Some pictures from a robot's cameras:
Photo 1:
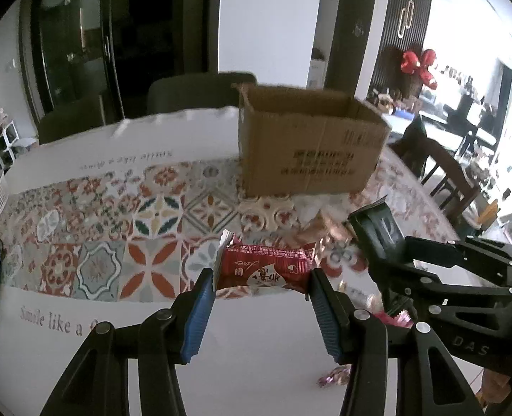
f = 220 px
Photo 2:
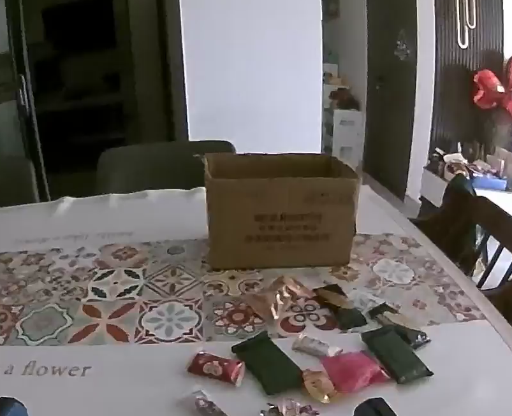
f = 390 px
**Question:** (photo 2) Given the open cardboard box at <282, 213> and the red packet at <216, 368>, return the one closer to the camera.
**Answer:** red packet

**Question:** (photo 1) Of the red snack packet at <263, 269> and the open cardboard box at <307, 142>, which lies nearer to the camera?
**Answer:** red snack packet

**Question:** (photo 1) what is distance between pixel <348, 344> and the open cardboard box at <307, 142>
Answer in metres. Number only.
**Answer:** 0.275

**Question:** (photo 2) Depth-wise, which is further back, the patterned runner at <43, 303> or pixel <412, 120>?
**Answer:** pixel <412, 120>

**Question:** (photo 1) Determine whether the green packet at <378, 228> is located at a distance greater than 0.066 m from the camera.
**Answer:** yes

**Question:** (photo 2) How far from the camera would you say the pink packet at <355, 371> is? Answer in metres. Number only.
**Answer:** 0.380

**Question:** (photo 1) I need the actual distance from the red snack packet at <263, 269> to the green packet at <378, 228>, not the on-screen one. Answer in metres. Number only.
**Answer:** 0.098

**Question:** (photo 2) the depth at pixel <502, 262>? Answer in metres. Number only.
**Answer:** 0.804

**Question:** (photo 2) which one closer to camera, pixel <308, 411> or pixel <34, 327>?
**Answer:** pixel <308, 411>

